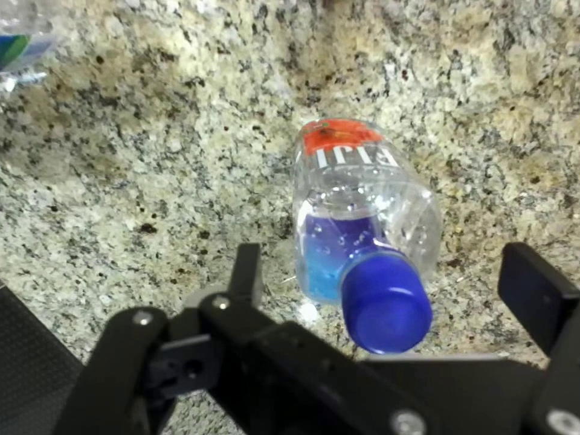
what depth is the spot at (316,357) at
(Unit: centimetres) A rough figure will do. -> 9 centimetres.
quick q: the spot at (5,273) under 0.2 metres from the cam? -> No.
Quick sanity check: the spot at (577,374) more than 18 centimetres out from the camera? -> No.
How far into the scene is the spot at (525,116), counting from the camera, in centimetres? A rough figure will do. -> 30 centimetres.
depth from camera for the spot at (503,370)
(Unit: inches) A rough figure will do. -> 4 inches.
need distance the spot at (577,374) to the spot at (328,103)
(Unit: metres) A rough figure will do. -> 0.24 metres.
